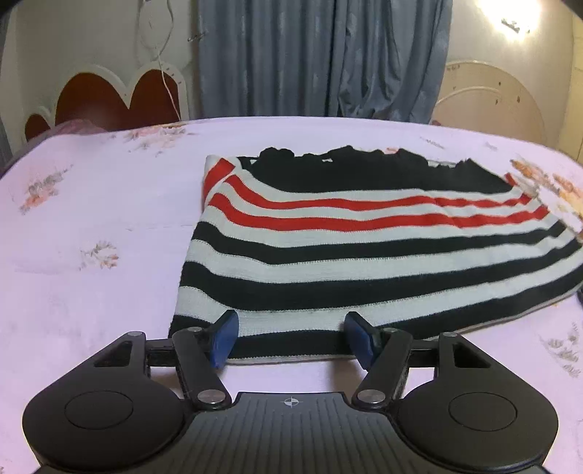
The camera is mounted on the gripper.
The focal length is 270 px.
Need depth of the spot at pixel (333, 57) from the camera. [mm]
1234
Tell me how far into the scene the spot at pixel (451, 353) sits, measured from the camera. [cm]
7.6
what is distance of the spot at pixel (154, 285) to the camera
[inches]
6.9
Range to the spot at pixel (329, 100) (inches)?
55.4
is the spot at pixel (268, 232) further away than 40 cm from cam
no
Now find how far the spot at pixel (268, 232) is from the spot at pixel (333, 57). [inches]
59.4
